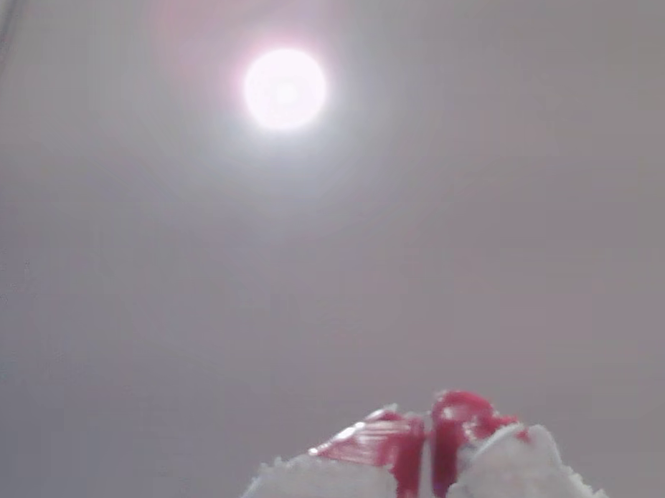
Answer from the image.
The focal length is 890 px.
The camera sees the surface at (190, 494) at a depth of 68.4 cm.
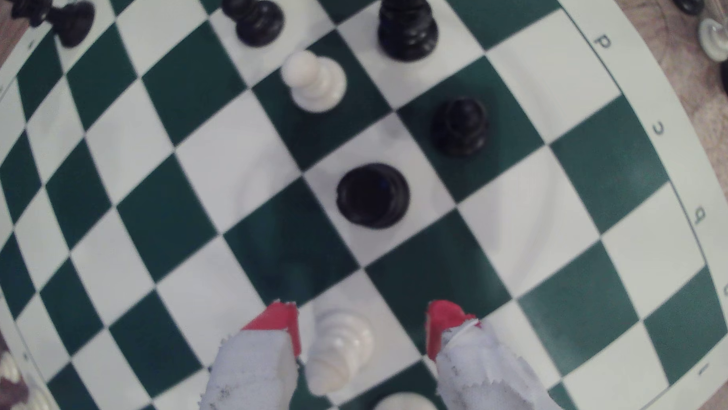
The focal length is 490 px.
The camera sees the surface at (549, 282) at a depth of 14.8 cm.
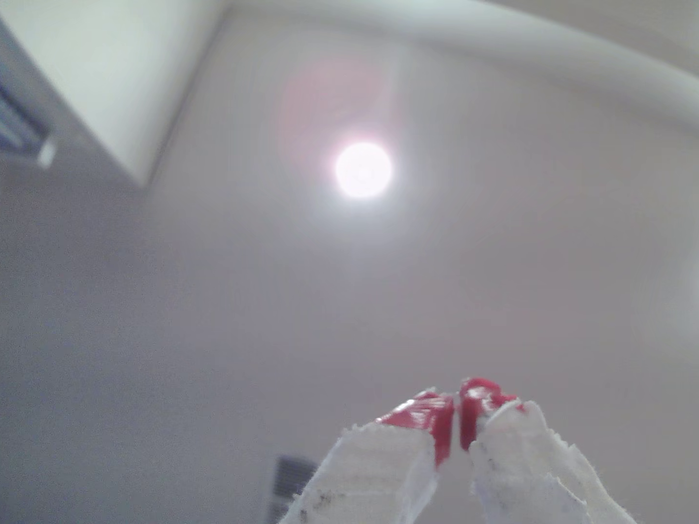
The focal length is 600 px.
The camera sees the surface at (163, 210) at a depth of 76.2 cm.
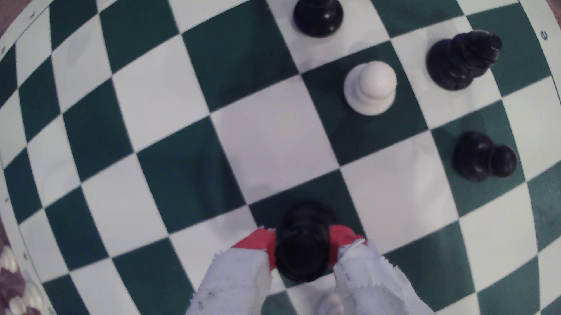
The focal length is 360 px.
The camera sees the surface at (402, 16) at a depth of 12.0 cm.
